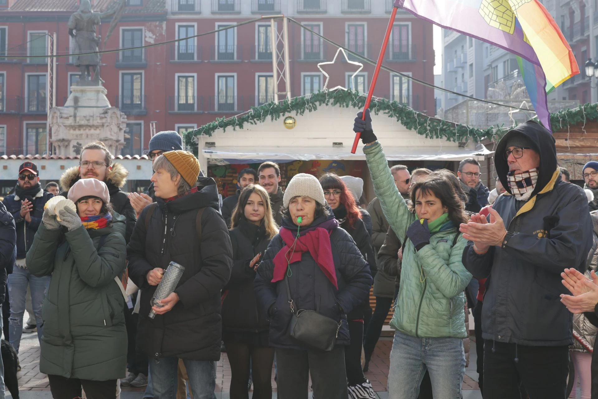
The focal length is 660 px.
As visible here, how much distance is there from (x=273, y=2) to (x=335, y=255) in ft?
142

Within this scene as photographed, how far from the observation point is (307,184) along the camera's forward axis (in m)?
4.44

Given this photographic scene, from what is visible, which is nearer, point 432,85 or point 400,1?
point 400,1

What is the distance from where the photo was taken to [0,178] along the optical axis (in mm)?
14422

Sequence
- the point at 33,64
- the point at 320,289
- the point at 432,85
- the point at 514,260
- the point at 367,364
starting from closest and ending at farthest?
the point at 514,260
the point at 320,289
the point at 367,364
the point at 432,85
the point at 33,64

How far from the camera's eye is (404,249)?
13.9ft

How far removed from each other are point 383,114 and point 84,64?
9.52 meters

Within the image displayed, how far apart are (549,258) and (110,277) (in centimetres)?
263

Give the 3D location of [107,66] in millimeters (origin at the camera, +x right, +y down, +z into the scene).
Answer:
(-12555, -8720, 43375)

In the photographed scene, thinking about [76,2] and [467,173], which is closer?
[467,173]

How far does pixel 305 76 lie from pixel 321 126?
33368 mm

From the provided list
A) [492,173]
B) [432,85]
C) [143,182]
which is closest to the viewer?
[492,173]

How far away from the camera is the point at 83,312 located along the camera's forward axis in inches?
164

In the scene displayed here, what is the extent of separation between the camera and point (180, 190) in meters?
4.43

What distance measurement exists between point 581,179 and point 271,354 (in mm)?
7663

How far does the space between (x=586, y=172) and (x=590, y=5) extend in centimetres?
4080

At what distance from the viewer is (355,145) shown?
4.27m

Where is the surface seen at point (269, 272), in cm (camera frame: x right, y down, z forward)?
(-19, 48, 432)

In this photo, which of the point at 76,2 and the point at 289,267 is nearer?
the point at 289,267

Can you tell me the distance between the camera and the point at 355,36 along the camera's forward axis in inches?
1770

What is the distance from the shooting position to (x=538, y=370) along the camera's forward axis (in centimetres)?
342

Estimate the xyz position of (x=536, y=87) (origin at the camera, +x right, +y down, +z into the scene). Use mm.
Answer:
(1535, -724, 4281)

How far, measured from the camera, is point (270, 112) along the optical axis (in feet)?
35.5
